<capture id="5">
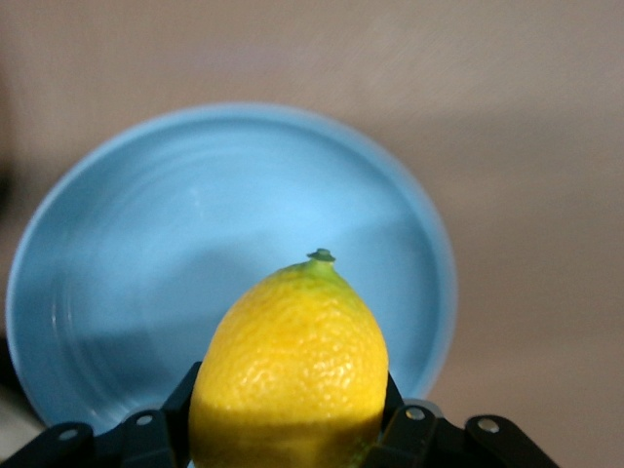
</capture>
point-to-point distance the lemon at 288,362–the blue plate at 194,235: 102 millimetres
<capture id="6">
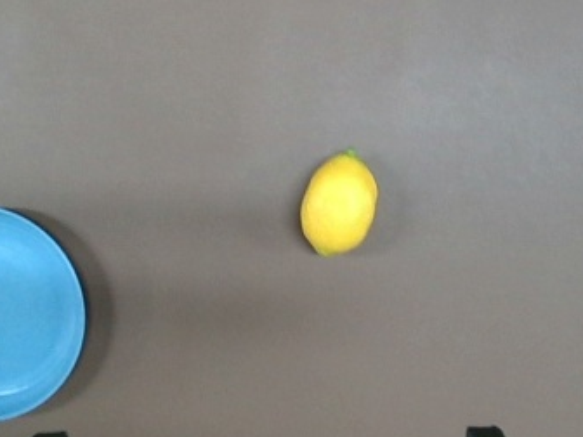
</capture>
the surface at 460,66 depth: 585 millimetres
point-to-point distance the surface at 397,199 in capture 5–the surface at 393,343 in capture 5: 83 millimetres
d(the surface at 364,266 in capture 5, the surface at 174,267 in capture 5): 96 millimetres
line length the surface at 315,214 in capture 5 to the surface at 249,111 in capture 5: 58 millimetres
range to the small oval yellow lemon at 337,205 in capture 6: 544 millimetres
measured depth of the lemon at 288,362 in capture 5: 98 millimetres
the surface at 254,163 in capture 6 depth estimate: 611 millimetres
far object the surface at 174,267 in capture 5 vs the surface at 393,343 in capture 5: The surface at 393,343 in capture 5
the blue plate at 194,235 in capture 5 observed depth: 181 millimetres
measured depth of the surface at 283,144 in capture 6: 606 millimetres
